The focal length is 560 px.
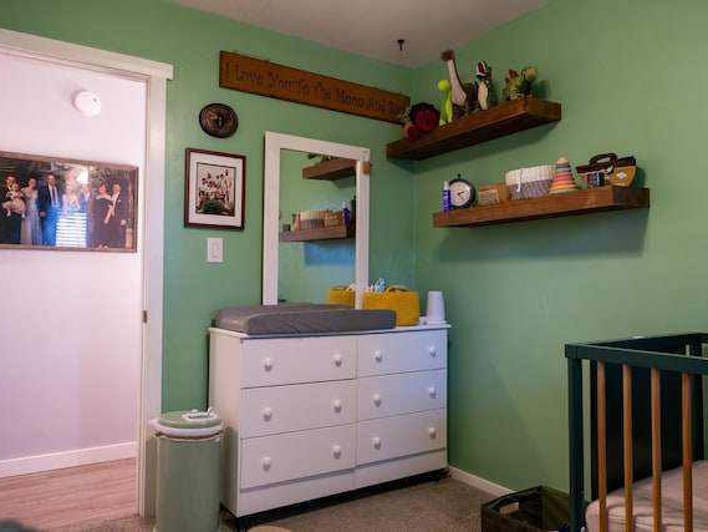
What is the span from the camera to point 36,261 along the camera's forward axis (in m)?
3.17

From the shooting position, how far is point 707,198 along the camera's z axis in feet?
6.52

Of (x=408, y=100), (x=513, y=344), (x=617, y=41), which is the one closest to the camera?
(x=617, y=41)

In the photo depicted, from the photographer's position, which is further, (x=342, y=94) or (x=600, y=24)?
(x=342, y=94)

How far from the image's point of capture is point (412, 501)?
265 cm

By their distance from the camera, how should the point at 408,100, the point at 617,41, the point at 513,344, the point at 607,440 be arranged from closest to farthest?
the point at 607,440 < the point at 617,41 < the point at 513,344 < the point at 408,100

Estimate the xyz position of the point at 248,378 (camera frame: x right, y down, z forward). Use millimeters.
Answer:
(-438, 463, 2303)

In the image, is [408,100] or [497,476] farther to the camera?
[408,100]

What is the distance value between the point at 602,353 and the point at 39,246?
2.97 metres

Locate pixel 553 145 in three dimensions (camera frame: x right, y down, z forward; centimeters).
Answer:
(91, -55, 255)

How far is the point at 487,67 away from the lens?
2.67 m

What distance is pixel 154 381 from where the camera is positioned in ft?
8.24

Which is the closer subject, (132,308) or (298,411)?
(298,411)

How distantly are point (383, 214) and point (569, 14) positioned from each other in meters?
1.36

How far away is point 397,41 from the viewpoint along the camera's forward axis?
2.99 m

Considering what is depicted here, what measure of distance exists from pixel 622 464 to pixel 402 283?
69.8 inches

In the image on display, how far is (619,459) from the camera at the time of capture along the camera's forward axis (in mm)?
1663

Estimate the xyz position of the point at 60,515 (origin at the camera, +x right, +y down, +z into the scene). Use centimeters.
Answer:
(-134, 113, 253)

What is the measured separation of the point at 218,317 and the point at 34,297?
52.0 inches

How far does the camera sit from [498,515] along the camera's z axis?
2.10 metres

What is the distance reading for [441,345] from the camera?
2906mm

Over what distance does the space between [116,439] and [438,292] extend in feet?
7.07

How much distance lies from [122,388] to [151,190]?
153cm
